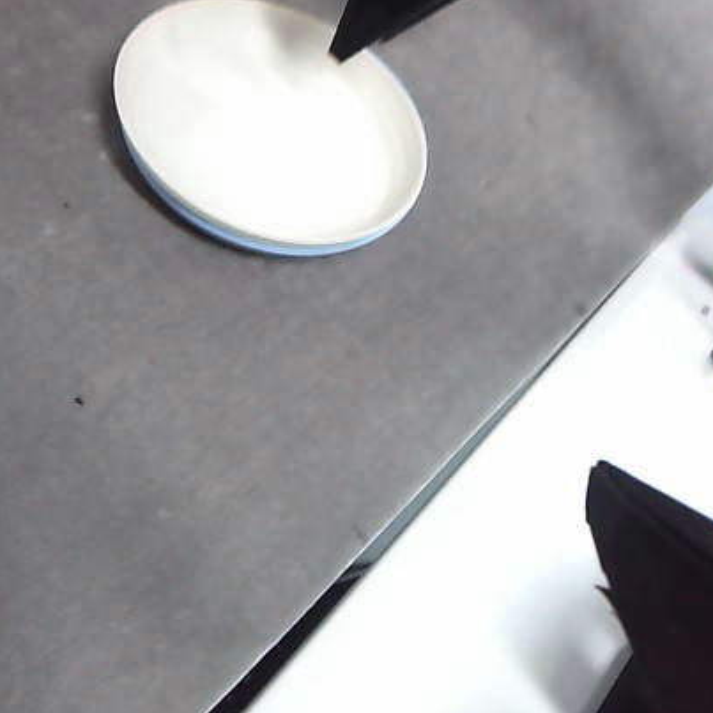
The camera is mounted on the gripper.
The white plate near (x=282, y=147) is at a depth of 51.9 centimeters.
